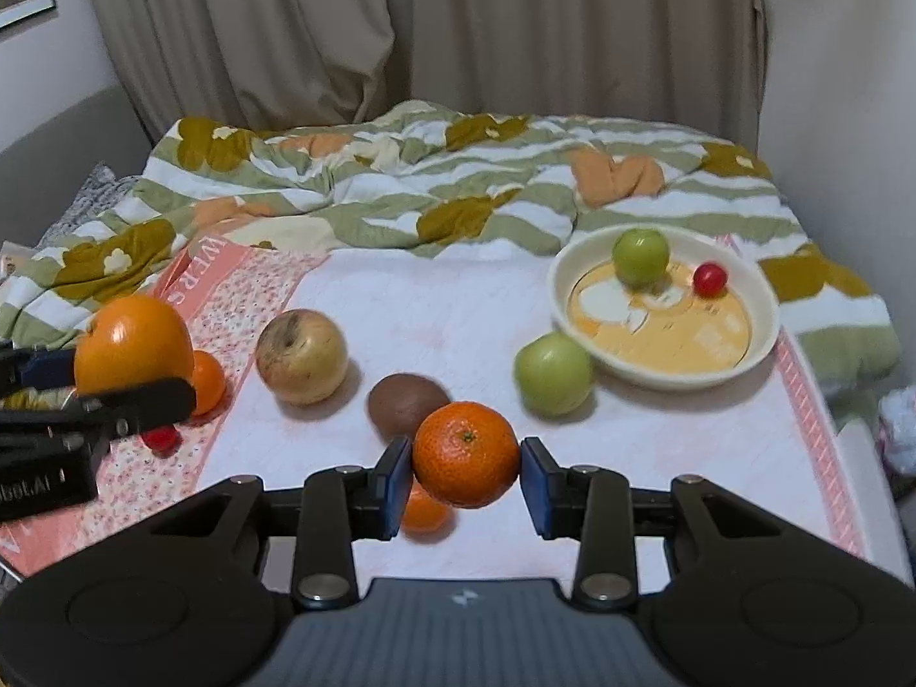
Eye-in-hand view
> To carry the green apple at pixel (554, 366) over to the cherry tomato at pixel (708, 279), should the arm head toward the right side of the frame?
yes
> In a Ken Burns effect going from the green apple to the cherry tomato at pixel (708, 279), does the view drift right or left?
right
